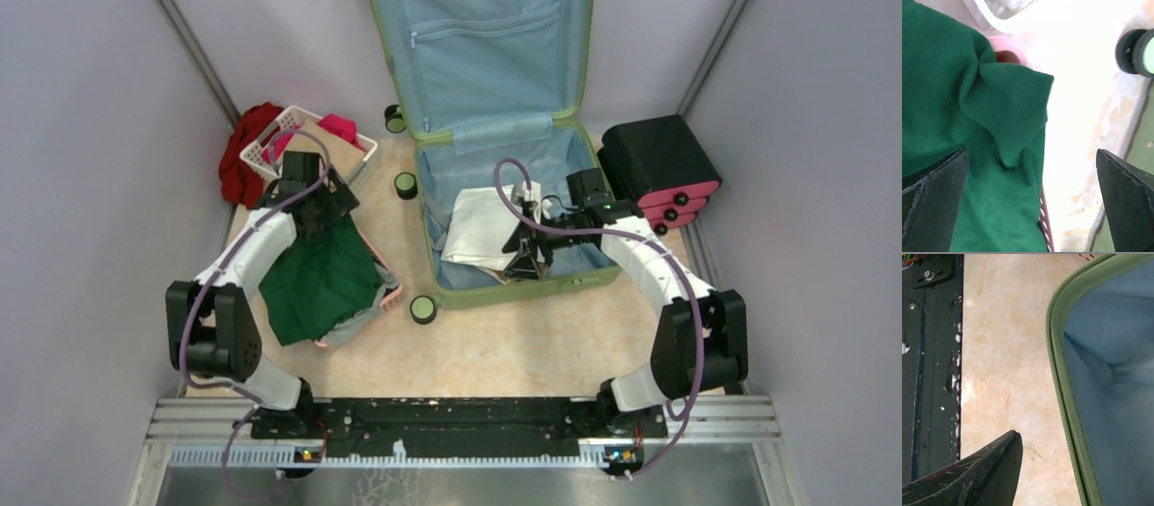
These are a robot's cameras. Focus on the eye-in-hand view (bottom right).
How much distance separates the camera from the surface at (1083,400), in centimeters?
About 23.1 cm.
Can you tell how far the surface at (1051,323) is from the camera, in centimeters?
About 23.4 cm.
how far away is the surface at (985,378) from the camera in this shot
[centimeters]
About 40.7 cm.
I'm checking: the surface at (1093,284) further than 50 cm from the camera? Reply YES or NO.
NO.
